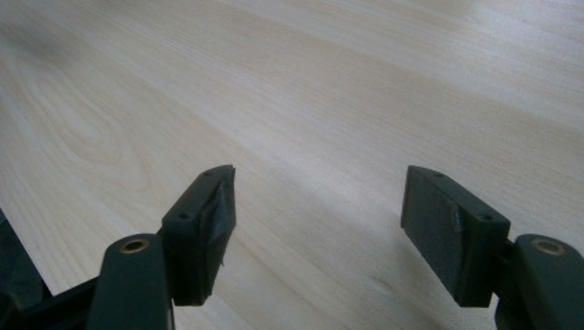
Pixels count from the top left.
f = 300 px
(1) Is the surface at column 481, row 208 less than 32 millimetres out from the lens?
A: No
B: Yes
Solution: A
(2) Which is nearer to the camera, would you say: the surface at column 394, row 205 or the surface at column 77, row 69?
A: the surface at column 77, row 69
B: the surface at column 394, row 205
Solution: B
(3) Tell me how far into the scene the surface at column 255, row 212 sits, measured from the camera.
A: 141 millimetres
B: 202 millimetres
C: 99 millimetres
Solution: A
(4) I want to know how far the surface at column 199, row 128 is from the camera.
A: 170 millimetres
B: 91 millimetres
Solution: A
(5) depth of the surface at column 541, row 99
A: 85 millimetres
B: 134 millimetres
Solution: B
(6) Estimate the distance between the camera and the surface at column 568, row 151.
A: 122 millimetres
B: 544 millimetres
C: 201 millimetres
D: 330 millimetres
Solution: A
